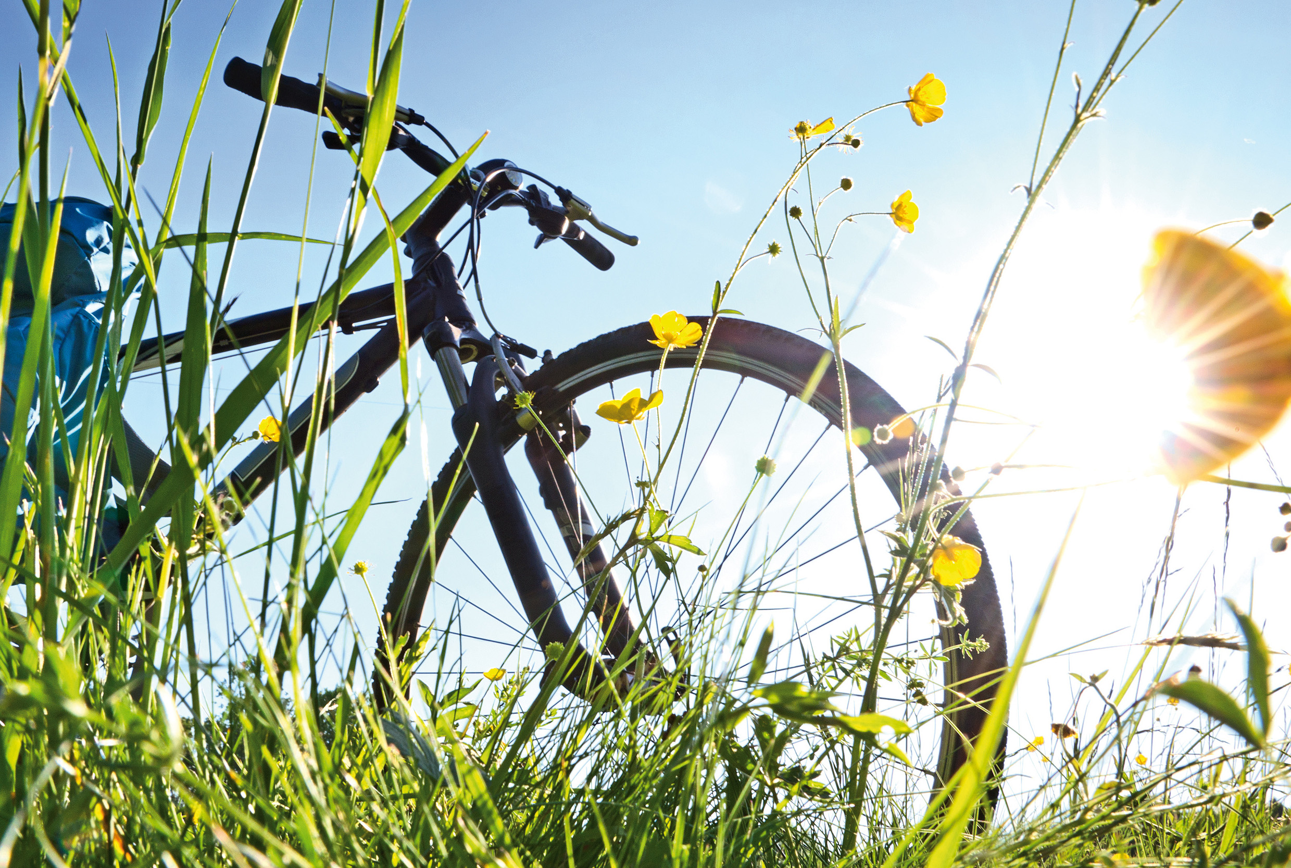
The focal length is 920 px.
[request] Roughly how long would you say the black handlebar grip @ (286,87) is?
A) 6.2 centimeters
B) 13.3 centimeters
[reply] B
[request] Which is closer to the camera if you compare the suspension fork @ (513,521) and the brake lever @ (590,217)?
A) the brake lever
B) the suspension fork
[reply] B
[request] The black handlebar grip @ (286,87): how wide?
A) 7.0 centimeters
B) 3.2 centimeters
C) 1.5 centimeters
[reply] B
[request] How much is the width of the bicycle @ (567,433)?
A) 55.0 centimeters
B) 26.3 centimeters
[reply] A
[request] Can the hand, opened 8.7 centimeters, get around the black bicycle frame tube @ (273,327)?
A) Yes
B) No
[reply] A
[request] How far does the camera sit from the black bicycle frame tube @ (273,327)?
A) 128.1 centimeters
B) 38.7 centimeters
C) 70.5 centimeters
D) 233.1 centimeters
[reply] A
